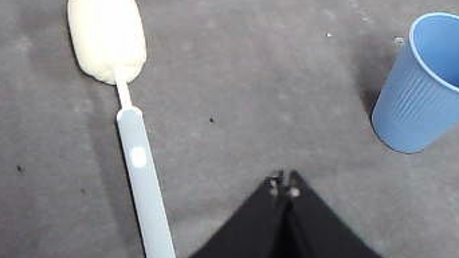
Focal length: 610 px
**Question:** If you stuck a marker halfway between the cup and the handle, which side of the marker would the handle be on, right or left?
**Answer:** left

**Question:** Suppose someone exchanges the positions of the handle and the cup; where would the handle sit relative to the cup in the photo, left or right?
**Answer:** right

